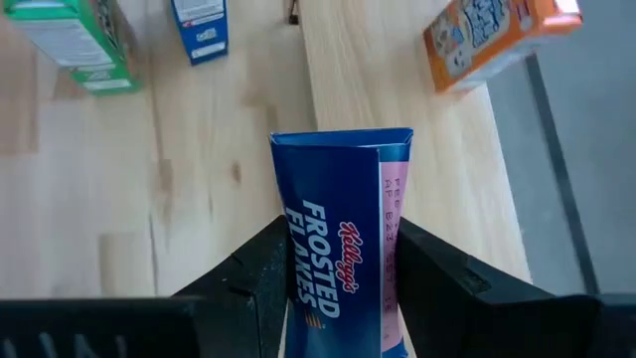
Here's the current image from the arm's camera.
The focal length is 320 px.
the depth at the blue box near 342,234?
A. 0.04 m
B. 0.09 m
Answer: B
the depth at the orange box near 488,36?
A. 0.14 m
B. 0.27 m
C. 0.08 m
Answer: B
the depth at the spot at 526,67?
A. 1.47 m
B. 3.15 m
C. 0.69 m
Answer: A
